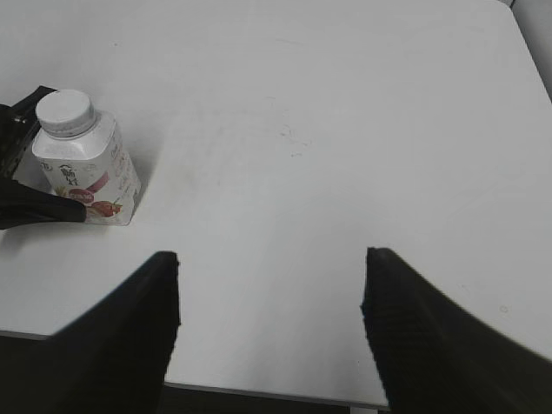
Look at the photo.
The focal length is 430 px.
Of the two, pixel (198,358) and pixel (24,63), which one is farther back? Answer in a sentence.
From the camera's viewpoint, the farther of pixel (198,358) and pixel (24,63) is pixel (24,63).
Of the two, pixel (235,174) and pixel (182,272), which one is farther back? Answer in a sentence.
From the camera's viewpoint, the farther of pixel (235,174) and pixel (182,272) is pixel (235,174).
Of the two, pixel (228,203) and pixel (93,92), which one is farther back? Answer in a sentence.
From the camera's viewpoint, the farther of pixel (228,203) and pixel (93,92) is pixel (93,92).
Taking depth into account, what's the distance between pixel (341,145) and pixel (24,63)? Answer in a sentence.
In the real scene, pixel (341,145) and pixel (24,63) are separated by 40.9 cm, point to point.
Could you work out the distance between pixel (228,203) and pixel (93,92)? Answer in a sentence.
Measured in 3D, the distance from pixel (228,203) to pixel (93,92) is 23.4 cm.
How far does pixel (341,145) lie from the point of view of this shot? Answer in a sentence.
Along the camera's viewing axis, pixel (341,145) is 46.0 cm out.
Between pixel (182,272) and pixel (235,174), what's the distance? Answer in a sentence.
The direct distance between pixel (182,272) and pixel (235,174) works out to 11.7 cm.
